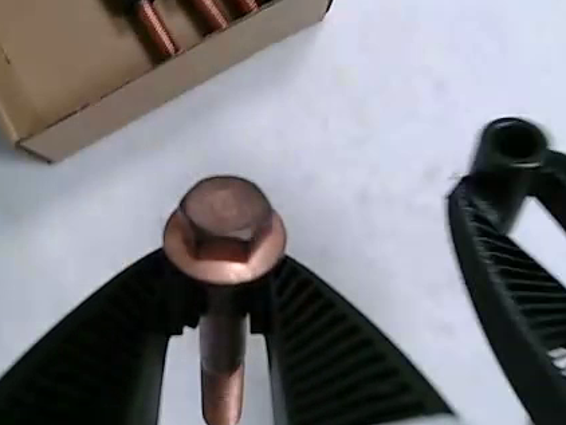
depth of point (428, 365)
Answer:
282 mm
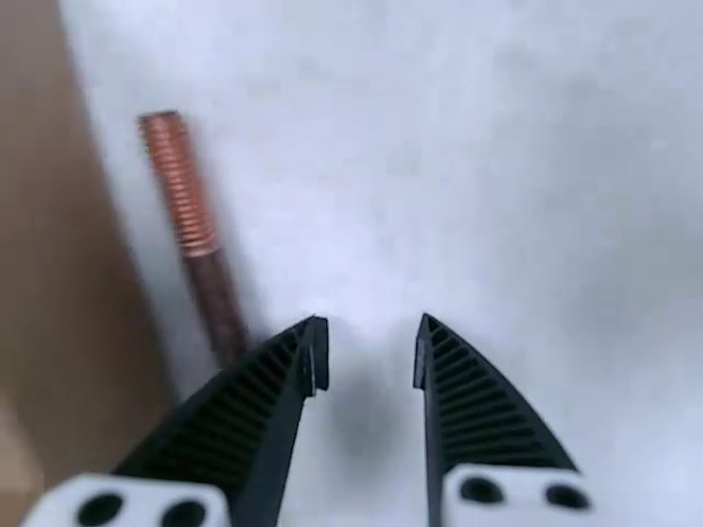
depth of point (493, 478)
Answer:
76 mm
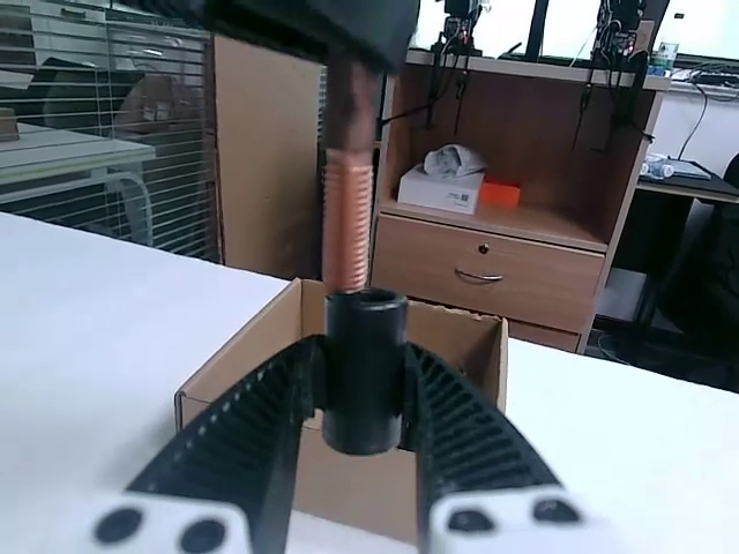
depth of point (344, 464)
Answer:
230 mm
